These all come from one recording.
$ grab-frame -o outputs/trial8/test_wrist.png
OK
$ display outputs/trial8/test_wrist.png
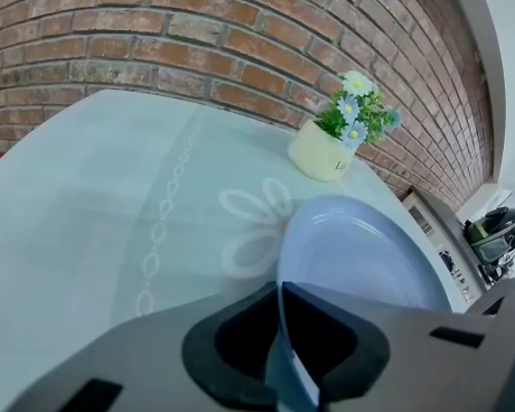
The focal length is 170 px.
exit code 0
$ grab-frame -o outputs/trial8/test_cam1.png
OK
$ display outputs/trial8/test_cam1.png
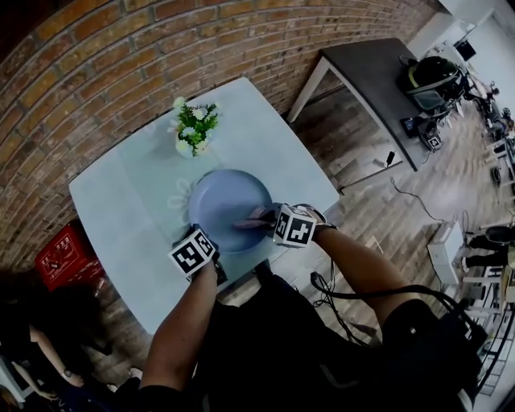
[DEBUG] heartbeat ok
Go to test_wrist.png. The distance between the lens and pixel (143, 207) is 13.1 cm.
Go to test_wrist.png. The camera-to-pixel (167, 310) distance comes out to 8.9 cm.
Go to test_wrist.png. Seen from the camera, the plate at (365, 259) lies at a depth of 16.4 cm.
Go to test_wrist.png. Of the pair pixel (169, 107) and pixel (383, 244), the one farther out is pixel (169, 107).
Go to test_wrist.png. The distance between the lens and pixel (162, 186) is 15.4 cm.
